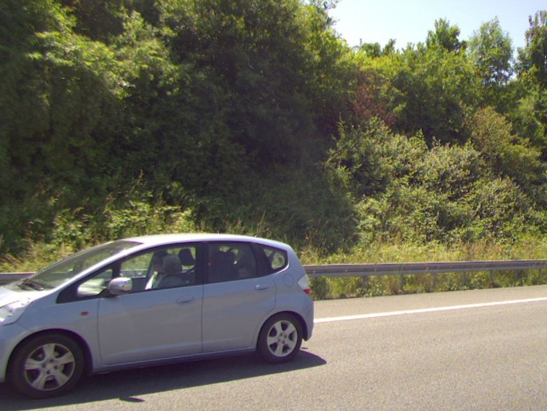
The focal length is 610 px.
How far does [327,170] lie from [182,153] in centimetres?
665

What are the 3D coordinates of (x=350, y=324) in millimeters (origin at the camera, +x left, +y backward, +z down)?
(-1306, -10163, 1932)

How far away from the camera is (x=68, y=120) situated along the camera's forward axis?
699 inches

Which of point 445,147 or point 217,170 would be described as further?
point 445,147

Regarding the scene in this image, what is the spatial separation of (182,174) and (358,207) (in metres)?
6.17

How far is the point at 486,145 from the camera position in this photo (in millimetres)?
27677

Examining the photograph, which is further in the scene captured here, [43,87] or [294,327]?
[43,87]

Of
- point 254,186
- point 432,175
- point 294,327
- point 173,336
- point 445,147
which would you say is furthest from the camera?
point 445,147

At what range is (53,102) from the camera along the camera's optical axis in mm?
17982

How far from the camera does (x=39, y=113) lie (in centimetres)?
1735

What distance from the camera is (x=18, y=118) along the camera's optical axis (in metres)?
17.4

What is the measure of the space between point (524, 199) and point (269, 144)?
1228 centimetres

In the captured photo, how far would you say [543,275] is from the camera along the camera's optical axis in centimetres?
1970

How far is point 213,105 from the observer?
21135 mm

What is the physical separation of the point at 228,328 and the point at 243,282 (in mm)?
515

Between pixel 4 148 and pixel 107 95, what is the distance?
322 centimetres

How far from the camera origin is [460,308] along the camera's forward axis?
1206cm

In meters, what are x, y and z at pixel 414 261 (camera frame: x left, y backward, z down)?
(-4.02, -16.93, 1.52)

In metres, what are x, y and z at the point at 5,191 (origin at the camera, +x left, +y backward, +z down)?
(6.54, -16.47, -0.31)

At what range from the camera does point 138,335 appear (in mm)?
6334

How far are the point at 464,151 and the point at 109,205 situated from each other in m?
16.2

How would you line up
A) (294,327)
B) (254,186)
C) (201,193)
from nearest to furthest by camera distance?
1. (294,327)
2. (201,193)
3. (254,186)

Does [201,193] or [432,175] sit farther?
[432,175]
